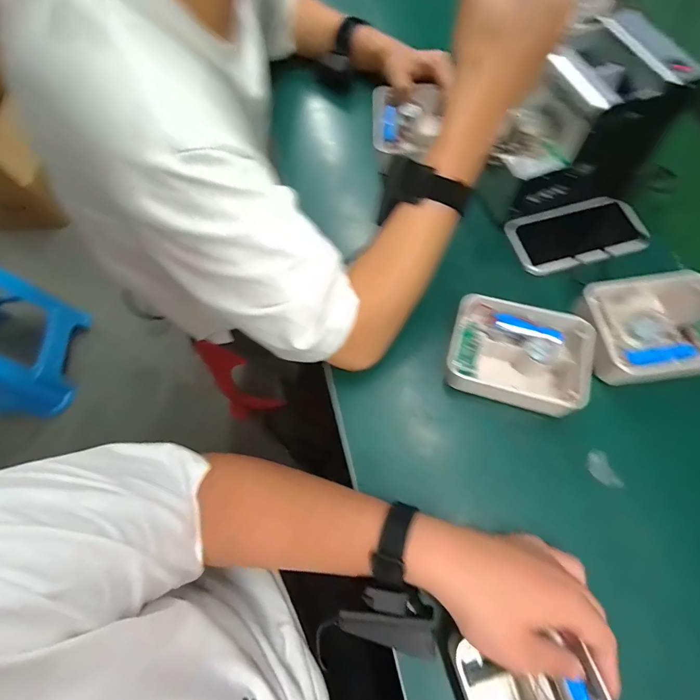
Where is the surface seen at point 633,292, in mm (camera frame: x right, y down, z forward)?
(307, -63, 413)

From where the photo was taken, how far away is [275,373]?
3.558 feet

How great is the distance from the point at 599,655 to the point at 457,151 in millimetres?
412

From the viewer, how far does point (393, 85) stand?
525mm

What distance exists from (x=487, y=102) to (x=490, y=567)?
0.37 meters

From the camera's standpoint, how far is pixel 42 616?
0.552ft

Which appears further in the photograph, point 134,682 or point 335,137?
point 335,137

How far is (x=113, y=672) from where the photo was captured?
0.647 feet

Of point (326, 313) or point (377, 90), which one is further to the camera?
point (377, 90)

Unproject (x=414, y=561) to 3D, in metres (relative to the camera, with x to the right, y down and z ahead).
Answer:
(0.047, 0.156, 0.281)

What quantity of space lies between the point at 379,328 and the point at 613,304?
0.27m

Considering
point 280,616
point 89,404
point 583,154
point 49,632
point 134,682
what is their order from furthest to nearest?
point 89,404, point 583,154, point 280,616, point 134,682, point 49,632

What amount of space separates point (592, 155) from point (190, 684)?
2.326 feet

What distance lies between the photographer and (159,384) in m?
1.34

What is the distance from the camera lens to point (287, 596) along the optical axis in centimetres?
43.0

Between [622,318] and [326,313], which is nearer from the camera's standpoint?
[326,313]

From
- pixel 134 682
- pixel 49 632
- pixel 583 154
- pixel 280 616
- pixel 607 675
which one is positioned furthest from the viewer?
pixel 583 154

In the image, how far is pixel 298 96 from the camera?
0.60 meters

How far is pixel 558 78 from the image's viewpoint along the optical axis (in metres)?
0.39

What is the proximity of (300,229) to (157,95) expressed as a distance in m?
0.12

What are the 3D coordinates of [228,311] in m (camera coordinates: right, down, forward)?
(-0.110, -0.035, 0.345)

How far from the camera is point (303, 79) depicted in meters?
0.61

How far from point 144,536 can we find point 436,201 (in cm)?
34.3
